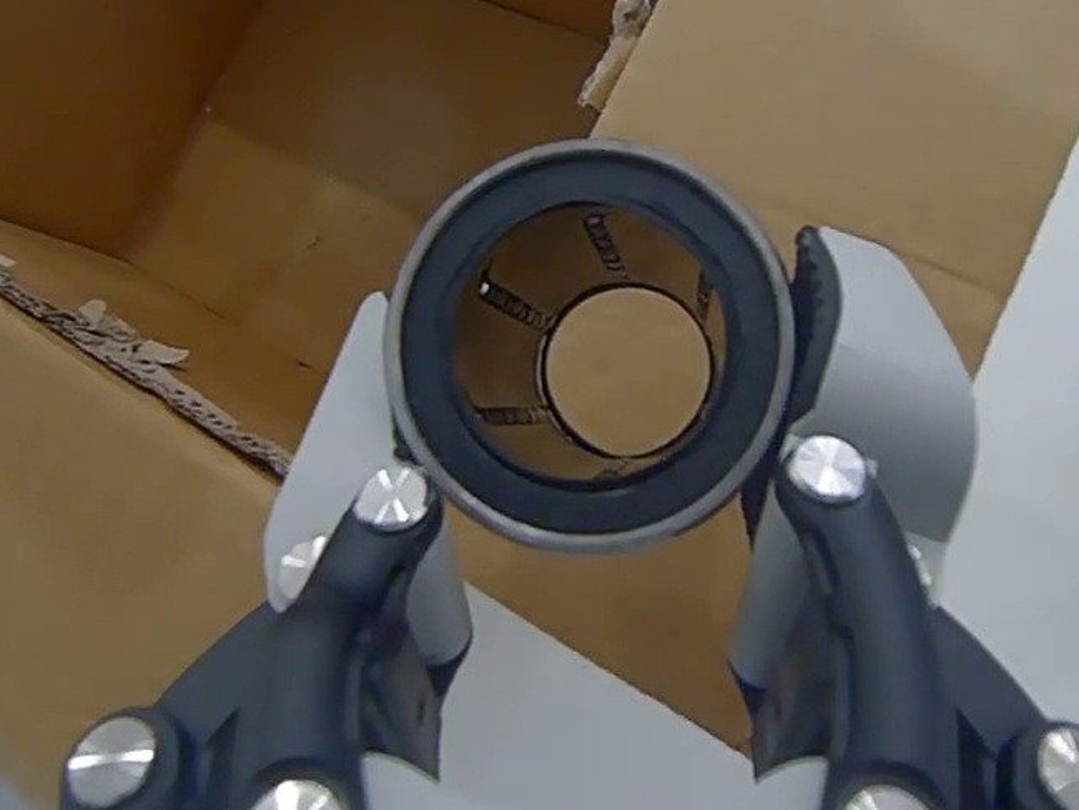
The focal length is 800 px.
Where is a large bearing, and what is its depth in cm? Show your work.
Location: (562, 230)
Endpoints: (590, 142), (590, 549)
Apparent size = 549 − 142 = 407 px
Real size ≈ 5.1 cm
Distance = focal length × real size ÷ apparent size = 800 × 5.1 ÷ 407 = 10.0 cm
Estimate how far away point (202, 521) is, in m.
0.235
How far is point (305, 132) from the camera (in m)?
0.436
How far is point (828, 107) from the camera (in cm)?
21.3
